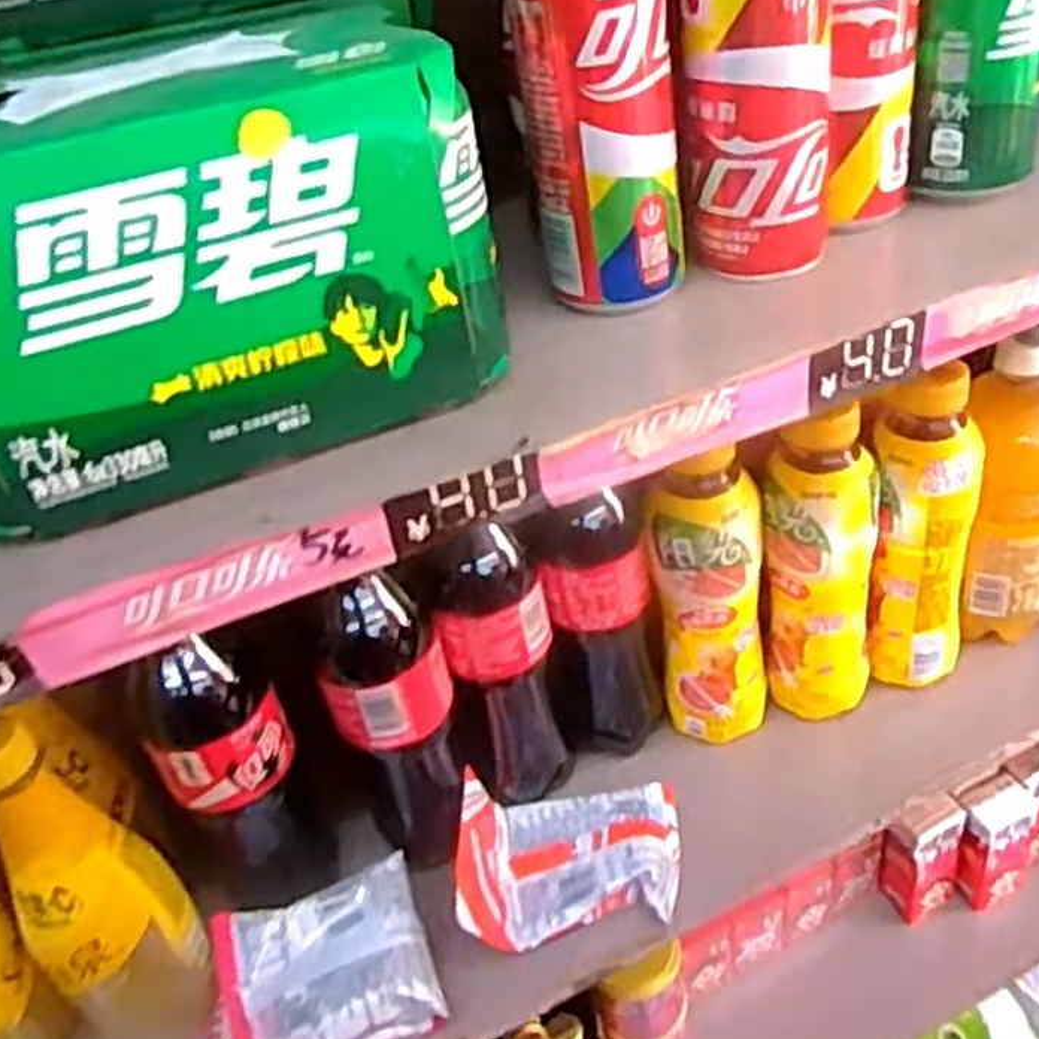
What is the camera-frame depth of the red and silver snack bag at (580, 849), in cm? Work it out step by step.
Edges: (452, 863), (681, 862)
Physical size across the view ≈ 12.6 cm
Size in pixels = √((681 - 452)² + (863 - 862)²) = 229 px
Focal length ≈ 1030 px
Depth = focal length · physical size / size in pixels = 1030 · 12.6 / 229 = 56.7 cm
